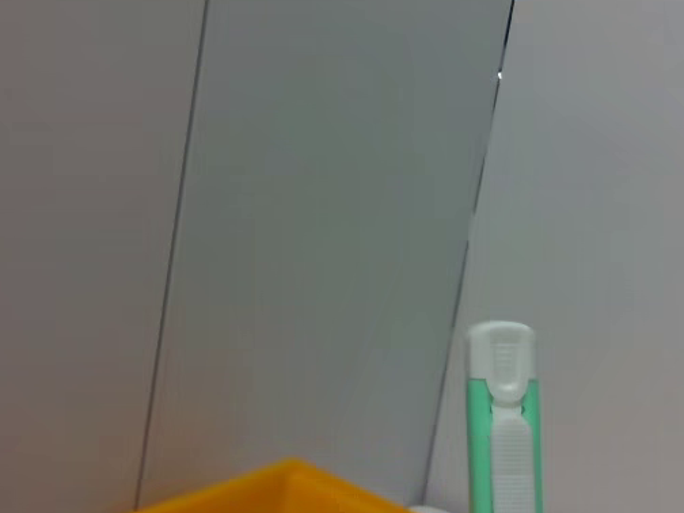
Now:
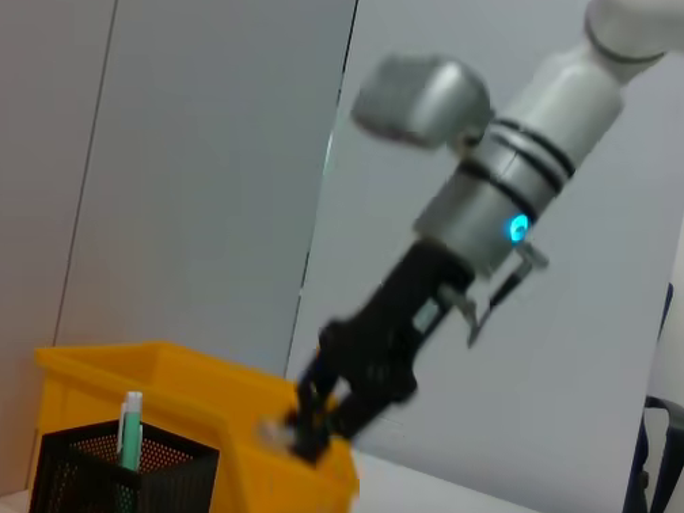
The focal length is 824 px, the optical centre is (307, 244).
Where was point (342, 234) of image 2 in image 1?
[510, 250]
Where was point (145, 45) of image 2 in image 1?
[259, 14]
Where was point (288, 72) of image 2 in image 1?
[446, 34]
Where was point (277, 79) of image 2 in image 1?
[433, 46]
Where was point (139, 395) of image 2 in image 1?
out of view
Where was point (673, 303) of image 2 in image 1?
out of view
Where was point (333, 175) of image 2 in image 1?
[495, 170]
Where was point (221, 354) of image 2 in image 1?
[360, 434]
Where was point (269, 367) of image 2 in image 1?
[415, 431]
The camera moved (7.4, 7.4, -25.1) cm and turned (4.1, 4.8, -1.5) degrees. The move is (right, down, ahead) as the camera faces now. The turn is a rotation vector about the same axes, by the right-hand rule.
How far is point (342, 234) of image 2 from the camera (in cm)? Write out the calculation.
In image 1: (510, 250)
Lens distortion: small
Corrected for the turn = (510, 250) rotated by (-4.1, -4.8, 1.5) degrees = (438, 313)
Parallax in x = 438 − 342 = 96 px
Pixels from centre = 438 − 307 = 131 px
Depth = (focal length × move right − pixels from centre × move ahead) ÷ parallax = (824 × 7.4 − 131 × (-25.1)) ÷ 96 = (6097.6 − (-3288.1)) ÷ 96 = 9385.7 ÷ 96 = 97.8 cm
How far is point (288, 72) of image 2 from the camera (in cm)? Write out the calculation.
In image 1: (446, 34)
Lens distortion: small
Corrected for the turn = (446, 34) rotated by (-4.1, -4.8, 1.5) degrees = (379, 100)
Parallax in x = 379 − 288 = 91 px
Pixels from centre = 379 − 307 = 72 px
Depth = (focal length × move right − pixels from centre × move ahead) ÷ parallax = (824 × 7.4 − 72 × (-25.1)) ÷ 91 = (6097.6 − (-1807.2)) ÷ 91 = 7904.8 ÷ 91 = 86.9 cm
